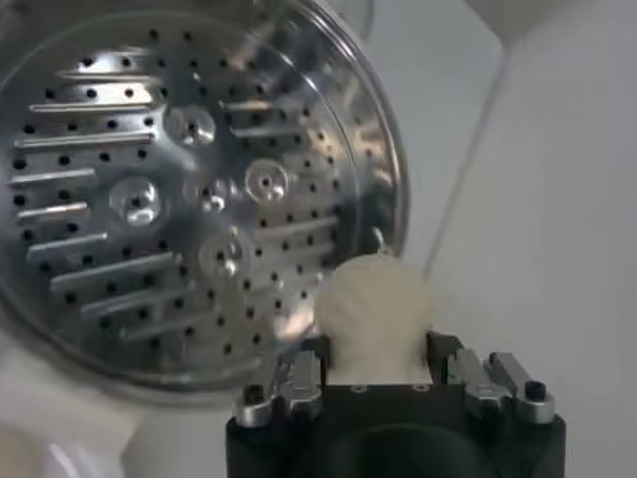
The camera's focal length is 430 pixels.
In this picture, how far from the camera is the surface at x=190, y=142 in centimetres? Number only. 35.0
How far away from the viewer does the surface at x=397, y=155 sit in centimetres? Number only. 34.1
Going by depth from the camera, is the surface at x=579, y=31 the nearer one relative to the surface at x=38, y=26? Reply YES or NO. NO.
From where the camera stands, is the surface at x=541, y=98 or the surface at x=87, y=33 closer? surface at x=87, y=33
